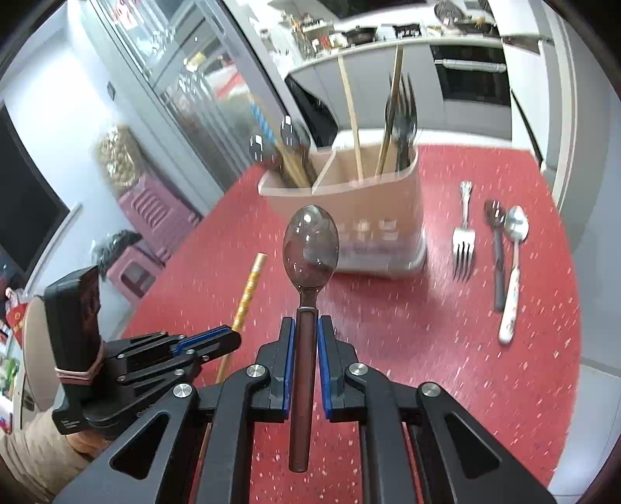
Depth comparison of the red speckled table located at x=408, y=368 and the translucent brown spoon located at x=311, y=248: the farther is the red speckled table.
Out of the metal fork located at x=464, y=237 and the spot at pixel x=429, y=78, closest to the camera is the metal fork located at x=464, y=237.
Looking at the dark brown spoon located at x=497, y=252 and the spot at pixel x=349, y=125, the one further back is the spot at pixel x=349, y=125.
